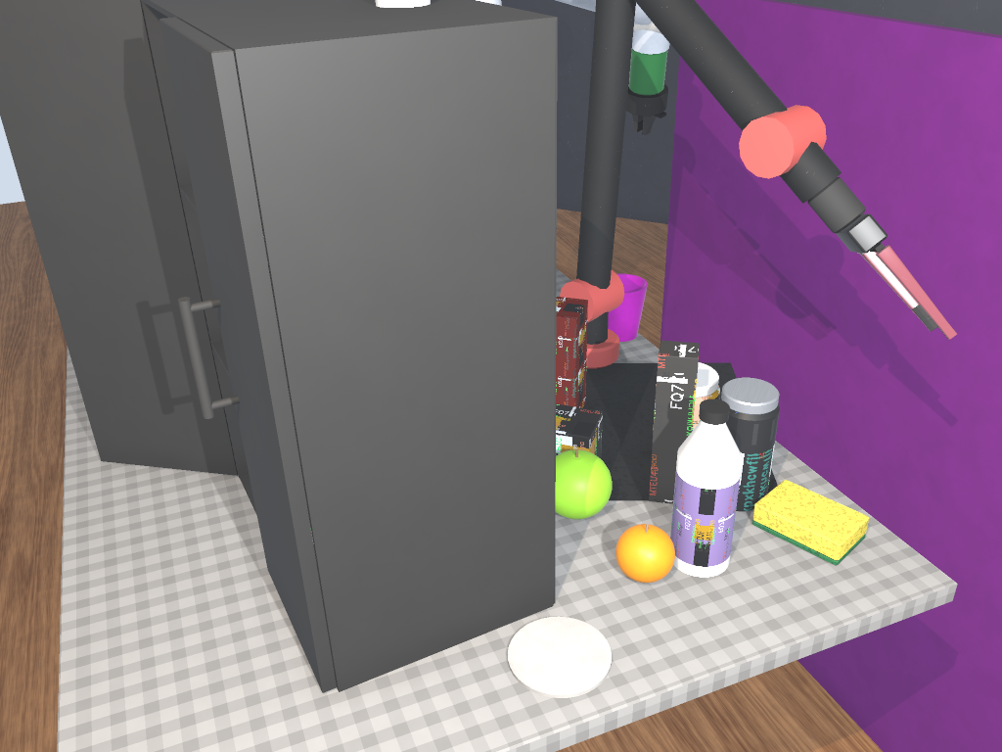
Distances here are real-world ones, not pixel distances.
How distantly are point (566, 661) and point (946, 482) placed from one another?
32.80 inches

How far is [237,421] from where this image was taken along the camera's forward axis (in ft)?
3.724

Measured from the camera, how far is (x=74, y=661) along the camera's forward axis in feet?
2.952

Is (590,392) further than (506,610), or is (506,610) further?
(590,392)

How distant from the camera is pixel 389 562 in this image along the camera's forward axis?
2.682ft

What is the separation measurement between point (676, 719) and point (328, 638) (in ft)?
3.781

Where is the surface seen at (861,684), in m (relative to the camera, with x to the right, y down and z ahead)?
(0.687, 0.588, 1.708)

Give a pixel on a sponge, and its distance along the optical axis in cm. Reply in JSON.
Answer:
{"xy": [810, 521], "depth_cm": 101.3}

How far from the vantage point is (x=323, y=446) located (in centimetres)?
73.1

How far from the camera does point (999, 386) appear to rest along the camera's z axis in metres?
1.276

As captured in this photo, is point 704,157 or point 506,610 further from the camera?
point 704,157

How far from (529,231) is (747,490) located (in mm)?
488

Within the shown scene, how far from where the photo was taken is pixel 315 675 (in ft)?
2.837

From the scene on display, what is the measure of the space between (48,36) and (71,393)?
619 mm

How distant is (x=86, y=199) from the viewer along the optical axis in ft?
3.336

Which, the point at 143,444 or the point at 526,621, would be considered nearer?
the point at 526,621

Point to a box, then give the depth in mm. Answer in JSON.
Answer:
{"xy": [672, 413], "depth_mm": 1036}

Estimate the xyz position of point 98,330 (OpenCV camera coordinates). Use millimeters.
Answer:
(-496, -56, 1104)

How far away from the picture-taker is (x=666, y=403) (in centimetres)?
103.1
